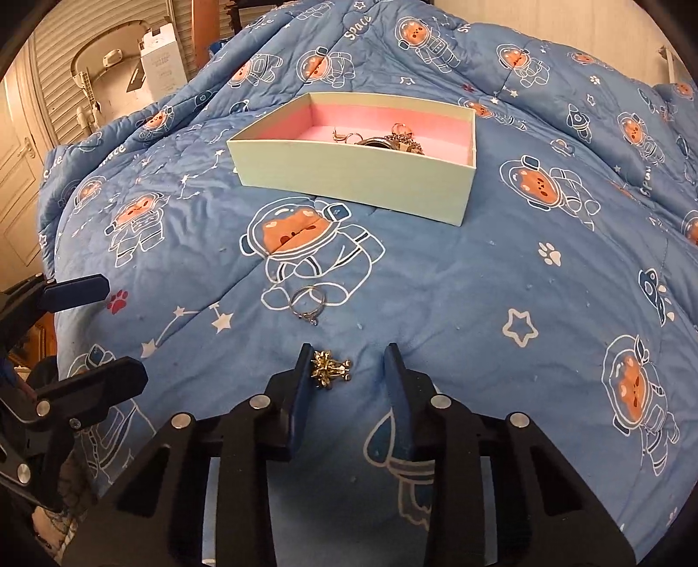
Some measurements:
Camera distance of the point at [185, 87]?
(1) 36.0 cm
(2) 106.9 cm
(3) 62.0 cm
1

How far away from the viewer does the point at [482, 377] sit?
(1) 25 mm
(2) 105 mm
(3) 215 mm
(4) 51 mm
2

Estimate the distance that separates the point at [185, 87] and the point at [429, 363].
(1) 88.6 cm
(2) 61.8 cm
2

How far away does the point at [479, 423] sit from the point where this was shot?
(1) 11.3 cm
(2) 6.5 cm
2

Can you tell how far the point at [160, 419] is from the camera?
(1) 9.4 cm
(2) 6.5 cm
1

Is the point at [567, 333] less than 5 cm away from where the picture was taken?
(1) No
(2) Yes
1

